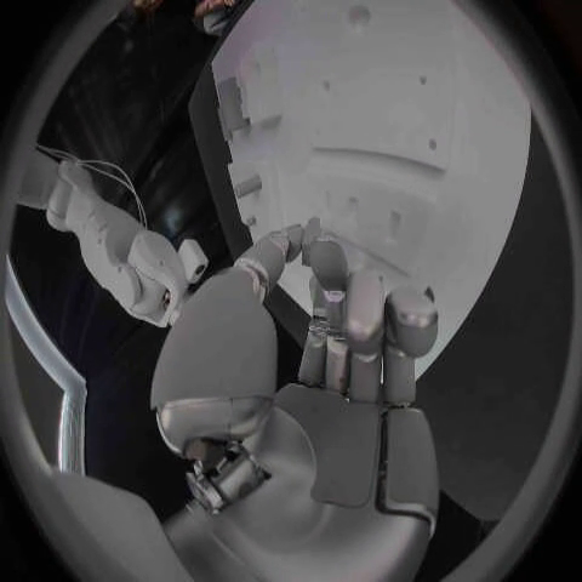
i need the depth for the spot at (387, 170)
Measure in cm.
Approximately 9.5 cm.
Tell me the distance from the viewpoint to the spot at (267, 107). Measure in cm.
The depth is 13.3 cm.
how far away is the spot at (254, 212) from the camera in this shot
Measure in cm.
Approximately 26.6 cm.
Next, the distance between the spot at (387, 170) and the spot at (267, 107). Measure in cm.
That's roughly 13.4 cm.
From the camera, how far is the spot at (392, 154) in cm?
I'd estimate 8.2 cm.
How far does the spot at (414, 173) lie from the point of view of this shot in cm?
8.1 cm.
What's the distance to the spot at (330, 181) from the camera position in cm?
Close to 13.3 cm.
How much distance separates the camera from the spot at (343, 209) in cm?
Looks like 13.6 cm.
